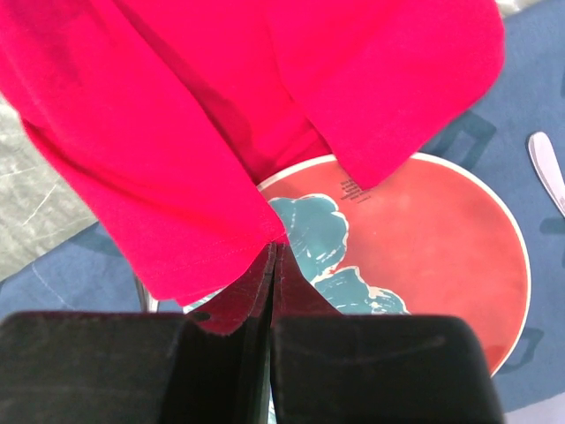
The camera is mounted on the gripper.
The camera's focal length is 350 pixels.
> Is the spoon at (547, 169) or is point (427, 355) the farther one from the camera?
spoon at (547, 169)
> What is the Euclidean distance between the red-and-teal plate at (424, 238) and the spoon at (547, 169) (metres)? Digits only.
0.087
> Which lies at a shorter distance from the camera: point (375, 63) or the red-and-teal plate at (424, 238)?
point (375, 63)
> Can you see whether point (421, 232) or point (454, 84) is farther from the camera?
point (421, 232)
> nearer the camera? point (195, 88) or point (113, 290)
point (195, 88)
